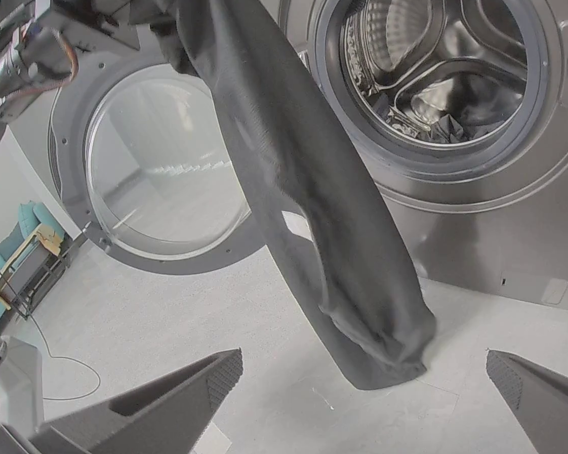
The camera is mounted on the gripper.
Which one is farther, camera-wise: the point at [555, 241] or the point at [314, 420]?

The point at [314, 420].

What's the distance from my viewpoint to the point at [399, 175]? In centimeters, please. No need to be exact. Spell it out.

Forty-two centimetres.

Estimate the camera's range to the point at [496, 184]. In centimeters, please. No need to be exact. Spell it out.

Twenty-nine centimetres.

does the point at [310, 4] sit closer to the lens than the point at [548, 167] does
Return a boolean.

False

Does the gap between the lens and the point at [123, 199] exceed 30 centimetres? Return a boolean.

True

